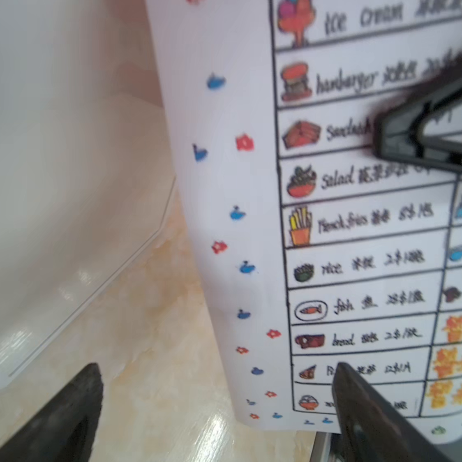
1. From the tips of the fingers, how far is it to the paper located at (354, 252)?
7.3 cm
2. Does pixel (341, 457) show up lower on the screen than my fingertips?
yes
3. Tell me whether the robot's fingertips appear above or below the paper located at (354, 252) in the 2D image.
below
